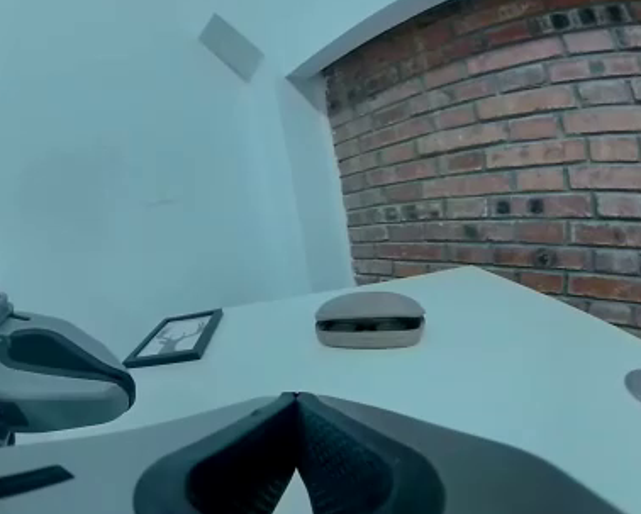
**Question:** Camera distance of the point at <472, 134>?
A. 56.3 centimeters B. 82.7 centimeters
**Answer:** A

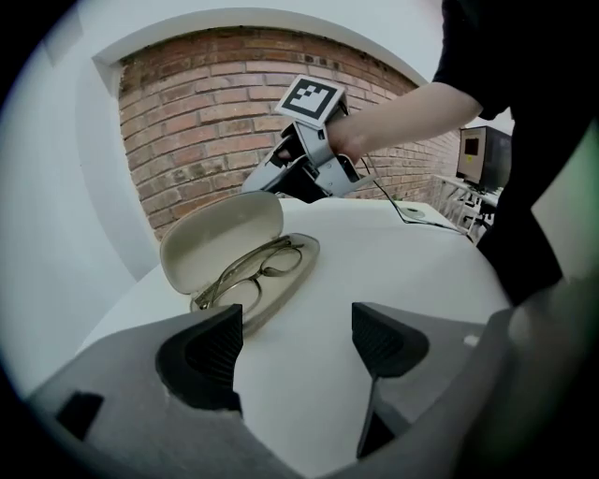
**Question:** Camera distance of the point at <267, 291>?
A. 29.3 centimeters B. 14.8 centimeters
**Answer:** B

